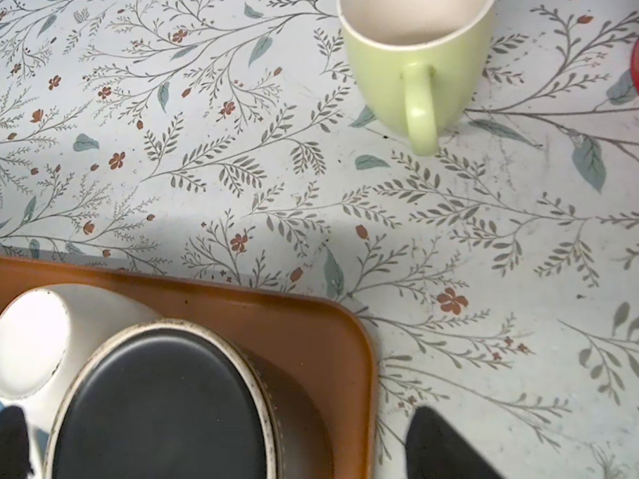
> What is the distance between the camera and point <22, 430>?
8.3 cm
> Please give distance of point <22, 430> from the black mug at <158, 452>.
11.7 cm
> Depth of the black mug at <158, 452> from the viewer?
19.1 cm
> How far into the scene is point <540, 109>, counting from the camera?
33.3 cm
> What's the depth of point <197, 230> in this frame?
35.0 cm
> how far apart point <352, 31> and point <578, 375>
20.0 cm
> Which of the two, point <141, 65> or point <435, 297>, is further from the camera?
Point <141, 65>
